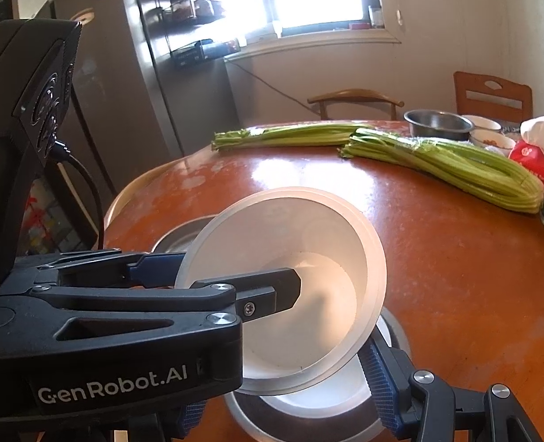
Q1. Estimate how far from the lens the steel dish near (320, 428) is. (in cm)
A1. Depth: 13.4 cm.

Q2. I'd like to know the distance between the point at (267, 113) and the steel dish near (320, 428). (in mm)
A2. The distance is about 1526 mm.

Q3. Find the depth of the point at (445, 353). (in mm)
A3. Close to 189 mm.

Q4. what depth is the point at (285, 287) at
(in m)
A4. About 0.117 m from the camera.

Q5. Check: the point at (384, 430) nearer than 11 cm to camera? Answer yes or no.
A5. No.

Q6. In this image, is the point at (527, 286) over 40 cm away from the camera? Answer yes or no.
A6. No.

